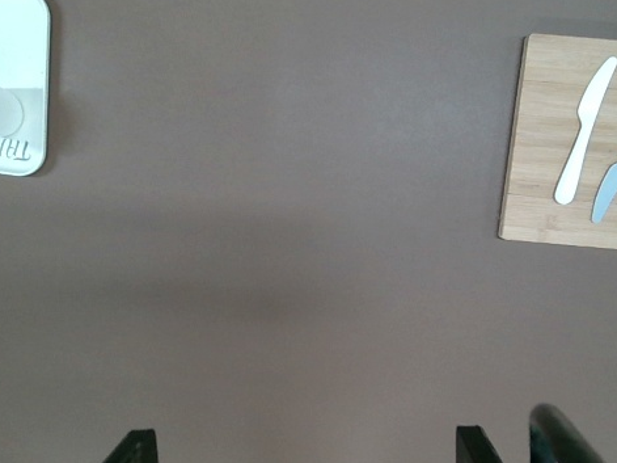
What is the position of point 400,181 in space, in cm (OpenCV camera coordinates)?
(11.2, -6.0, 61.3)

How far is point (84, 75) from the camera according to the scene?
0.63 meters

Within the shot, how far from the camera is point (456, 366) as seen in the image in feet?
2.10

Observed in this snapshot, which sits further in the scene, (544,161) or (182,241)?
(182,241)

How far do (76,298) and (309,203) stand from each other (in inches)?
12.83

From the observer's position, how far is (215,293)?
651 mm

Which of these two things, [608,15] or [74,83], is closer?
[608,15]

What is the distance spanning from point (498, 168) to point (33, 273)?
59.9 cm

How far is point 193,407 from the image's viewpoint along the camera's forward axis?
67.6cm

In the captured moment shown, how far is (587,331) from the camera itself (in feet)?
2.03

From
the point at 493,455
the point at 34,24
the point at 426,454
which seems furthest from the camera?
the point at 426,454

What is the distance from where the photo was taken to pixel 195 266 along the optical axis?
0.65 metres

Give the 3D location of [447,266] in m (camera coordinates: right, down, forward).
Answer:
(0.174, 0.044, 0.623)

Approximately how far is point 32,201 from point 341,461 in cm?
52.1

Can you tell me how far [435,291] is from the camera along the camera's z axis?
24.74 inches

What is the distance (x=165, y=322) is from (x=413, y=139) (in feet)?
1.27

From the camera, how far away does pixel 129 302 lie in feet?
2.17

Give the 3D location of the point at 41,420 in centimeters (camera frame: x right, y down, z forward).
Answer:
(-36.1, 25.6, 69.6)

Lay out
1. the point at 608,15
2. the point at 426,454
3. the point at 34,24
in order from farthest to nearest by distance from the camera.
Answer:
the point at 426,454, the point at 34,24, the point at 608,15

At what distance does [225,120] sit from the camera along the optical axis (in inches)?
24.41

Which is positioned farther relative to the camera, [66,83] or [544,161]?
[66,83]

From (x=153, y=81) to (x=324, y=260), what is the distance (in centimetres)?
29.6

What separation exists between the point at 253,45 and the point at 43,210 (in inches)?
13.07
